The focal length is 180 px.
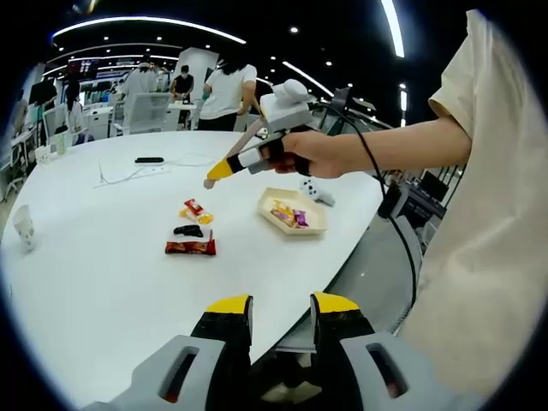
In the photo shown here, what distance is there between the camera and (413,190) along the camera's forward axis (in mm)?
2464

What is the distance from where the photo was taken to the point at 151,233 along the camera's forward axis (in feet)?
1.001

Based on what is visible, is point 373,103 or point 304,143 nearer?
point 304,143

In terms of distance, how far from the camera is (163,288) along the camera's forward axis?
226 millimetres

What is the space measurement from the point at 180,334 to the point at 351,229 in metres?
0.562

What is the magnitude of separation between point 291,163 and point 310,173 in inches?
1.46

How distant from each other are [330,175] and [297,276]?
0.675ft

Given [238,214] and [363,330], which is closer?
[363,330]

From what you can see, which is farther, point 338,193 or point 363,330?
point 338,193

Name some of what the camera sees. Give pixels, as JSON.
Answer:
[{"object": "cream short-sleeved shirt", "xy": [479, 214]}]

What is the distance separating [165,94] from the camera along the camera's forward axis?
3.904ft

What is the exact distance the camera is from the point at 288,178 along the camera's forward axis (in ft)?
2.581

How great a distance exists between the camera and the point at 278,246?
0.407m

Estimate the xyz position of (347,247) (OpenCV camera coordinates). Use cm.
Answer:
(19.5, 10.5, 48.4)

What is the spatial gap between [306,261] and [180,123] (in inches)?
129.65

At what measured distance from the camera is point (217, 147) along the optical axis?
2.867ft

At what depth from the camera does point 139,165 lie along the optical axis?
49.5 cm

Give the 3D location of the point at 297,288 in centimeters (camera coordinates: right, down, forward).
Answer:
(3.5, 14.8, 31.8)
